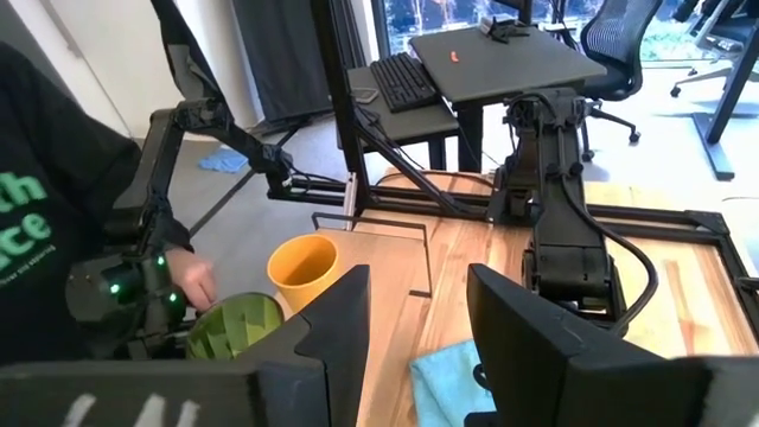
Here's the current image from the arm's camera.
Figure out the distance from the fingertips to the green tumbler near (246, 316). 32 centimeters from the fingertips.
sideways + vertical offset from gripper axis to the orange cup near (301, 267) Move 12 centimeters left and 18 centimeters down.
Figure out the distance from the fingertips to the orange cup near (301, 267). 41 centimeters from the fingertips.
